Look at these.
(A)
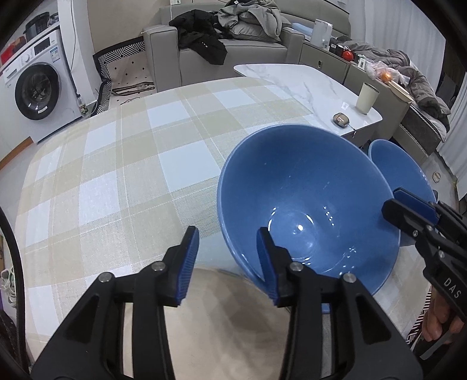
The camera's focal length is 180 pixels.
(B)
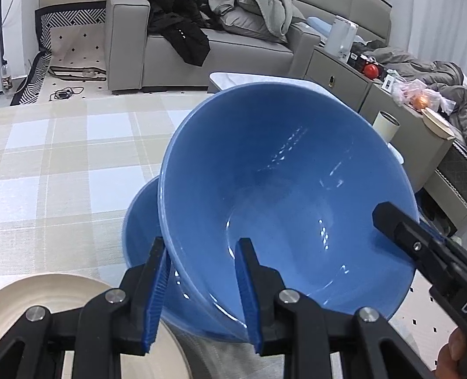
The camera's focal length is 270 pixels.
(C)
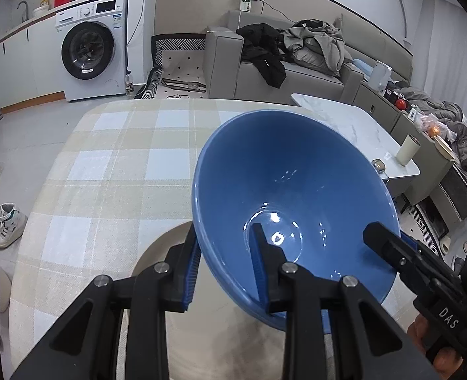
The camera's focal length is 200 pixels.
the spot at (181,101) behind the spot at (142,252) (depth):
32 centimeters.
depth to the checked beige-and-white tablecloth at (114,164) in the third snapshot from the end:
29 centimeters.
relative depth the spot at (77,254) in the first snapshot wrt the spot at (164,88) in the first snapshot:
-119 centimeters.
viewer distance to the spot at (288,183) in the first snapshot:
23 centimeters.
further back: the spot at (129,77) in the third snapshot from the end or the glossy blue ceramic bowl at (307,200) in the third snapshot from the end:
The spot at (129,77) in the third snapshot from the end.
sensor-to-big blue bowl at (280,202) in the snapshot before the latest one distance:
25 centimeters.
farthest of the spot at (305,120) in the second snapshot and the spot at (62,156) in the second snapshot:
The spot at (62,156) in the second snapshot.
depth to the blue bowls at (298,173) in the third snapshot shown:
22 centimeters.
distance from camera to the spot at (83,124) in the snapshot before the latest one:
52 centimeters.
